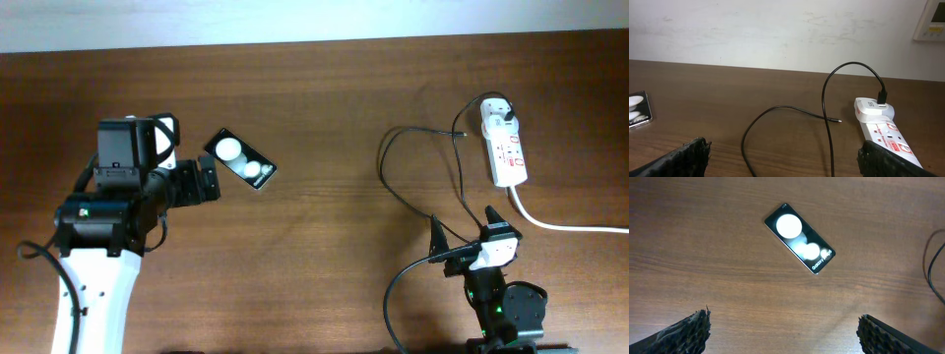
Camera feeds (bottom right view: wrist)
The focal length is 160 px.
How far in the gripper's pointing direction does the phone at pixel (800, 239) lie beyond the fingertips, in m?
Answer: Approximately 0.272 m.
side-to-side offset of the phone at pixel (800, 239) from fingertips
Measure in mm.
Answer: Looks like 29 mm to the right.
